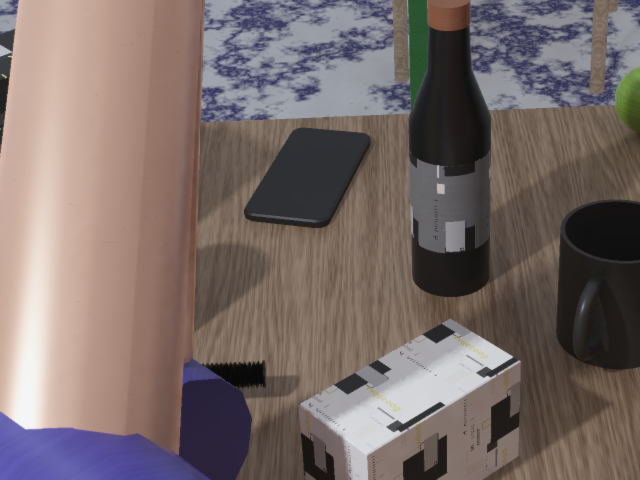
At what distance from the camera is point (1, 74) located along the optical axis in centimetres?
98.1

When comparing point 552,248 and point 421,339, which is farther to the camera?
point 552,248

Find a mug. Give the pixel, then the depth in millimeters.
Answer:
(600,284), 962 millimeters

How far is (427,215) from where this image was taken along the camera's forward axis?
3.476 ft

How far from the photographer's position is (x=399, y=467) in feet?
2.80

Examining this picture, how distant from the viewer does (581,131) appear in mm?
1297

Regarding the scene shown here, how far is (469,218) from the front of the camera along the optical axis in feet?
3.46

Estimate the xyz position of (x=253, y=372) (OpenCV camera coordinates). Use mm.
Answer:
(-46, 91, 981)

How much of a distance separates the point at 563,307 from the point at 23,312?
582 mm

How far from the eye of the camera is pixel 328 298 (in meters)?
1.10

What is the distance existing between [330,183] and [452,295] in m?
0.19

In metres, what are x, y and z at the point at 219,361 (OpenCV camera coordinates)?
(-0.073, 0.088, 1.040)

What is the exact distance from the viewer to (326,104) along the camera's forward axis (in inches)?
108.80

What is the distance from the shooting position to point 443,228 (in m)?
1.06

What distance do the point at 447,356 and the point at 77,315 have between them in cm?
43.8

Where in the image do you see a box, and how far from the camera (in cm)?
[418, 413], 85.6 cm

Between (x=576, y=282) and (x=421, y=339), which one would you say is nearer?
(x=421, y=339)

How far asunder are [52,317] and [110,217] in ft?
0.14

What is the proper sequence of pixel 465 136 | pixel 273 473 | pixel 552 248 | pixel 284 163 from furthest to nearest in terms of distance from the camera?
pixel 284 163 → pixel 552 248 → pixel 465 136 → pixel 273 473
